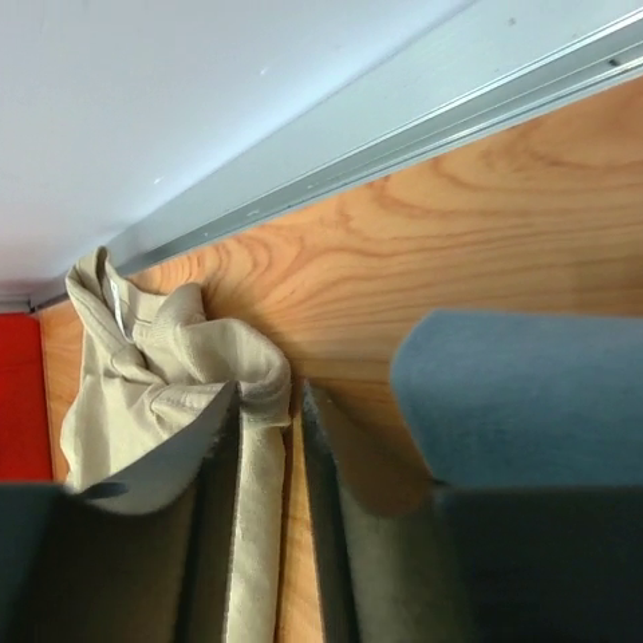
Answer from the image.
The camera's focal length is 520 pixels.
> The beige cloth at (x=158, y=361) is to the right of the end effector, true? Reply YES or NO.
NO.
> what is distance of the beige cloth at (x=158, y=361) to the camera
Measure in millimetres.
About 236 mm from the camera.
